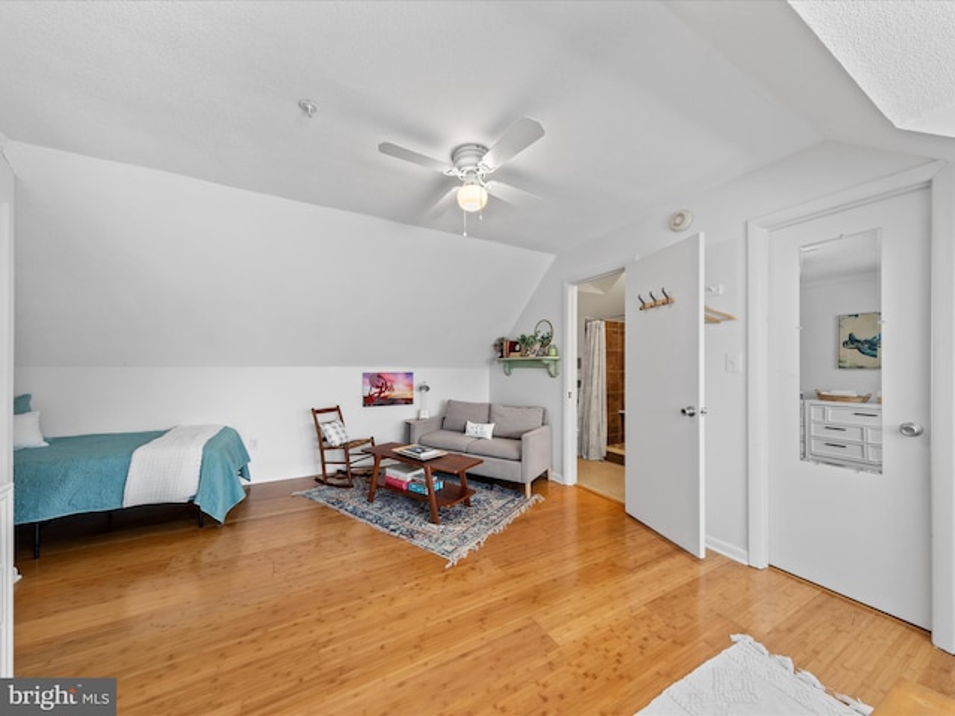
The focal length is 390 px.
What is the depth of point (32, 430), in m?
3.029
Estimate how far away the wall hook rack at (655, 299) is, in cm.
293.0
